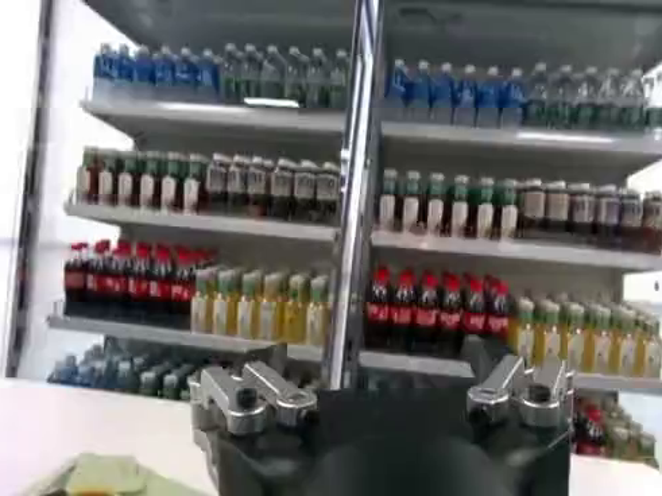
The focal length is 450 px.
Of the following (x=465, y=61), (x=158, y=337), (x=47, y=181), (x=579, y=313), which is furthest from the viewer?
(x=47, y=181)

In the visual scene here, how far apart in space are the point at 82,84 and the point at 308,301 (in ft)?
5.446

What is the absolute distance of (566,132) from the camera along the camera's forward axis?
4.268 feet

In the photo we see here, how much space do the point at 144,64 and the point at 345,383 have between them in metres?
1.215

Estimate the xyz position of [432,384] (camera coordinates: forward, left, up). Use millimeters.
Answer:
(1469, -341, -459)

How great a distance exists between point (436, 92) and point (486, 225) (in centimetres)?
45.1

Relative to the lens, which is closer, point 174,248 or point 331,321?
point 331,321

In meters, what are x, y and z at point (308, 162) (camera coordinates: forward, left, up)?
(1.435, 0.069, 0.271)

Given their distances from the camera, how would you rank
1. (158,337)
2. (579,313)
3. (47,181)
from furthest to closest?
(47,181)
(158,337)
(579,313)

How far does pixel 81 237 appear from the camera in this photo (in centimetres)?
215.9

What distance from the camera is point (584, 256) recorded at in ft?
4.060

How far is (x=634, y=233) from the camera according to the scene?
126.5 cm

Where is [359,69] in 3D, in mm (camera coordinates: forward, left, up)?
(1250, -81, 497)

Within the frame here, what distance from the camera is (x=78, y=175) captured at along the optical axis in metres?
1.540

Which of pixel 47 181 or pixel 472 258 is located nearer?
pixel 472 258

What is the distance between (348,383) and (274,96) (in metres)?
0.933

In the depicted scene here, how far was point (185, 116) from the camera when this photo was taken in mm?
1468

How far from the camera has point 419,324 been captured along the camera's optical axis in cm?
131.2

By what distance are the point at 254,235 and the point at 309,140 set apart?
39.9 centimetres

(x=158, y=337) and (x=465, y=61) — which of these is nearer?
(x=158, y=337)

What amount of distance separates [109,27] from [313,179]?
1498 millimetres

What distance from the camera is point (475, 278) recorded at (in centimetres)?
147.5

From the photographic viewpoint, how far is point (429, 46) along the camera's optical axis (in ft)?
5.284
